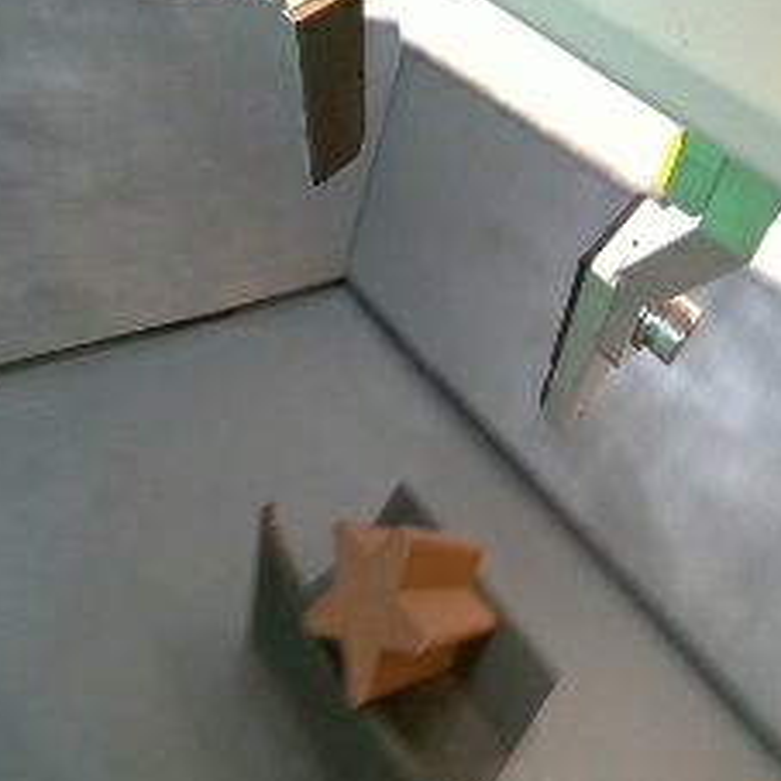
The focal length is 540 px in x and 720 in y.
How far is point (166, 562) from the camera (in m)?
0.296
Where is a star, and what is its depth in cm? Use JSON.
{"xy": [400, 610], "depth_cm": 20.4}
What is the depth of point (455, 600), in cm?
25.9
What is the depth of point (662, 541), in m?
0.368
